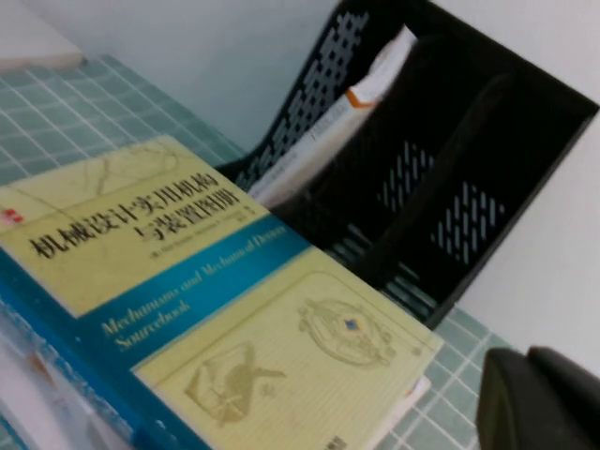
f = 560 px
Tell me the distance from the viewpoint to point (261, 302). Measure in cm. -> Looks like 47.0 cm.
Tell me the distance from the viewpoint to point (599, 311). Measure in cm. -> Looks like 61.5 cm.
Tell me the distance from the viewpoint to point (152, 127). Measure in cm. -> Looks like 82.3 cm.
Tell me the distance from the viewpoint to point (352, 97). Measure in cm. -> Looks like 54.4 cm.
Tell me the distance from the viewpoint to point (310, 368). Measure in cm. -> Looks like 43.2 cm.
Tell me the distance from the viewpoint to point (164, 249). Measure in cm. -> Looks like 48.5 cm.
